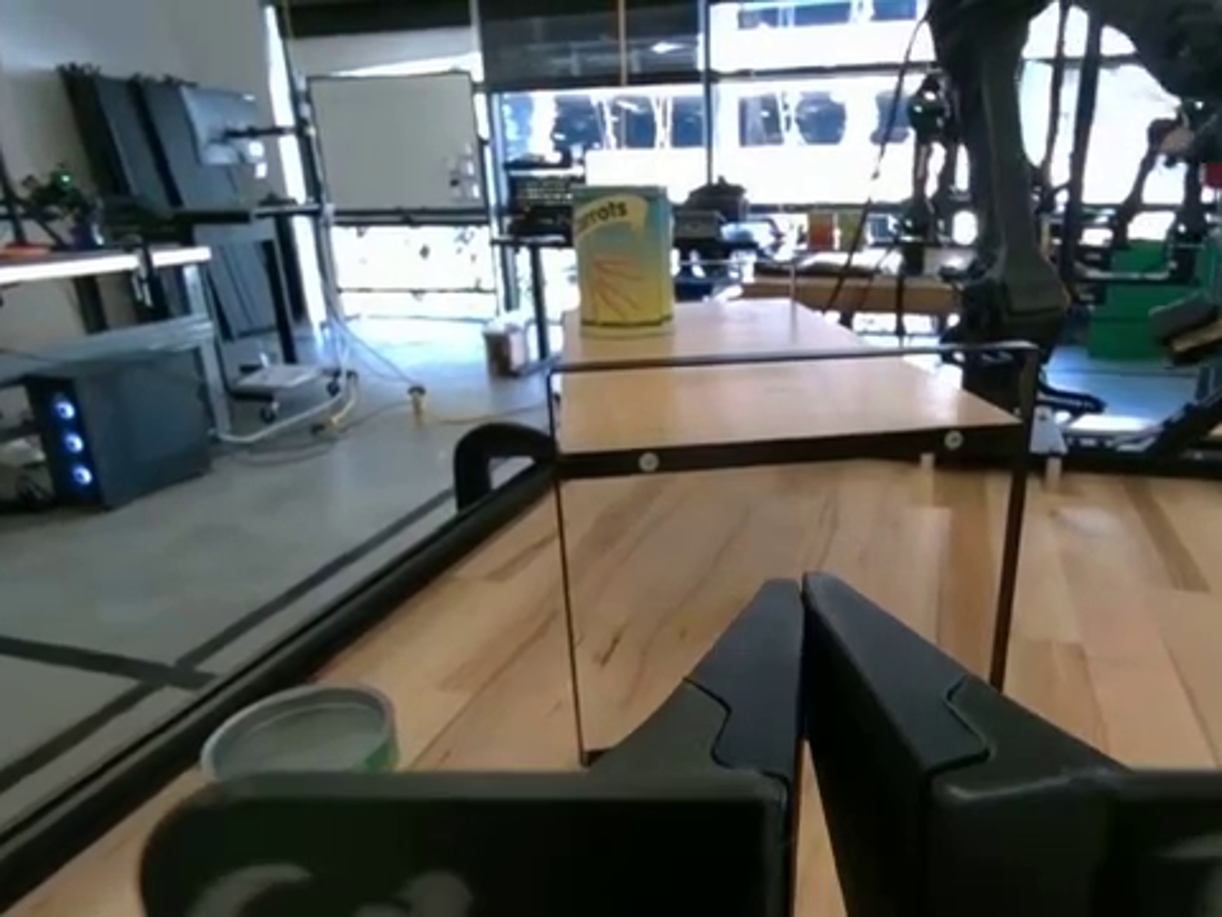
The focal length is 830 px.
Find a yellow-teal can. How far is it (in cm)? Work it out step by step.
Position in the image: (619, 215)
Endpoints: (580, 262), (671, 259)
Size in pixels = √((671 − 580)² + (262 − 259)²) = 91 px
Physical size ≈ 6.0 cm
Depth = focal length × physical size / size in pixels = 830 × 6.0 / 91 = 54.7 cm
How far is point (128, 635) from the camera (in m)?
2.130
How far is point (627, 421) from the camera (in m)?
0.369
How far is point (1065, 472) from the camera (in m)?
0.722
